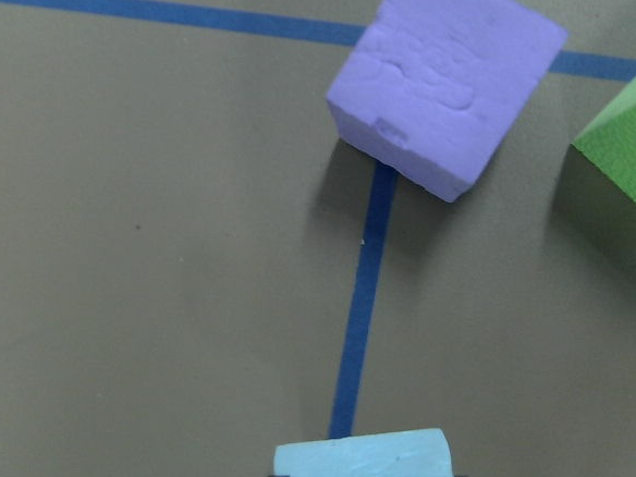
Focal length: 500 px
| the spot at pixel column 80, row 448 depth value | 23.8 centimeters |
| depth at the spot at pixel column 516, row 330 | 21.5 centimeters |
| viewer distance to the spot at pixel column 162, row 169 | 23.7 centimeters |
